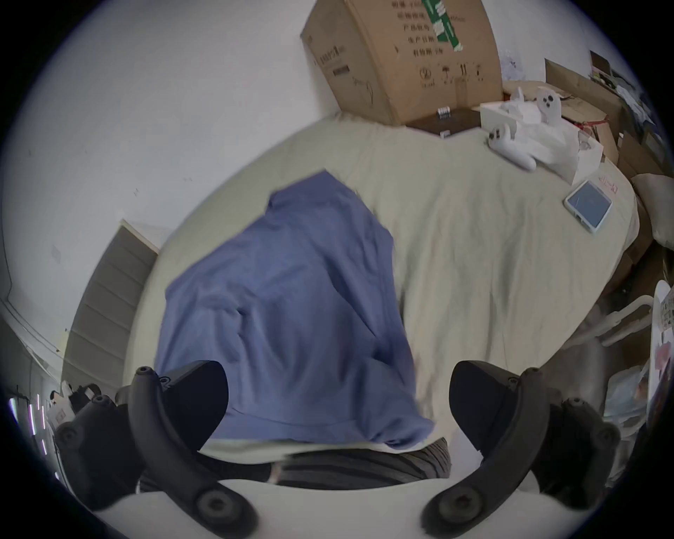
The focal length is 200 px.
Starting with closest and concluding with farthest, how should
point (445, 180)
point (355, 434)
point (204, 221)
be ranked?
1. point (355, 434)
2. point (445, 180)
3. point (204, 221)

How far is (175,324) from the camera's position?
375mm

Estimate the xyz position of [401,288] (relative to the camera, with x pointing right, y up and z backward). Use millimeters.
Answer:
(74, -21, -221)

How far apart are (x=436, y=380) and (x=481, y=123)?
1.868 feet

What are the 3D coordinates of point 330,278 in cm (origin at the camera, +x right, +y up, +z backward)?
(-0.8, -1.2, -26.2)

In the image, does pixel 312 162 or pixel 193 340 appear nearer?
pixel 193 340

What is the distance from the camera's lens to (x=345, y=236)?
0.28 meters

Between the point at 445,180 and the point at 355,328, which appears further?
the point at 445,180

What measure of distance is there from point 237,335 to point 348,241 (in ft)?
0.73

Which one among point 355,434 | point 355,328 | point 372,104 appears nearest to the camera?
point 355,434

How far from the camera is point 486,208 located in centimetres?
22.0

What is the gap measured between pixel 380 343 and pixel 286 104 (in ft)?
3.65

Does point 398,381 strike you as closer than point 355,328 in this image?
Yes

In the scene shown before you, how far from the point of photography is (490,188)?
0.764 feet

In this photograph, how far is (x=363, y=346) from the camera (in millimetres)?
198

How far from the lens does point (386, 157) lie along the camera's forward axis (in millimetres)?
381

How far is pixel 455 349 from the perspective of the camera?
163mm

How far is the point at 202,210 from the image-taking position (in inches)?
32.80

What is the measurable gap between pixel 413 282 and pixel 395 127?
0.49 m

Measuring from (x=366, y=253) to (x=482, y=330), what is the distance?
0.539ft

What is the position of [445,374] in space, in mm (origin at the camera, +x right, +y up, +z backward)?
(104, -100, -155)

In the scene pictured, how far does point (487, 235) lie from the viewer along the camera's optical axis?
0.20m

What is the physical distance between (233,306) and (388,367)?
0.886 ft
